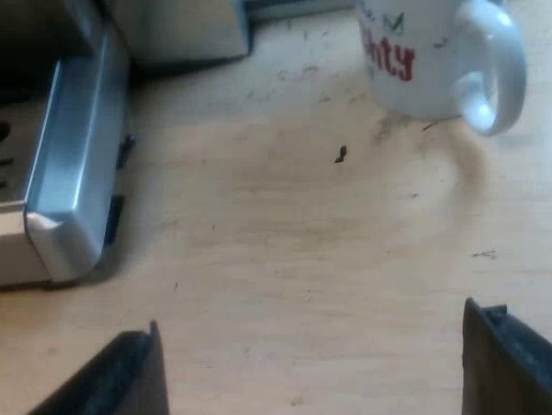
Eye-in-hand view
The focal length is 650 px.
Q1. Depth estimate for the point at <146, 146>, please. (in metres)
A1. Approximately 0.43 m.

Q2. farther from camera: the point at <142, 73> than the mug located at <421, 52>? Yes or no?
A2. Yes.

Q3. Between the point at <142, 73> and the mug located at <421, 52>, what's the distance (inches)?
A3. Approximately 8 in.

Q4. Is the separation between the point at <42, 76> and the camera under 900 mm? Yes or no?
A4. Yes.

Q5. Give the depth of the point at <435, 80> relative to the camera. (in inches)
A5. Approximately 14 in.

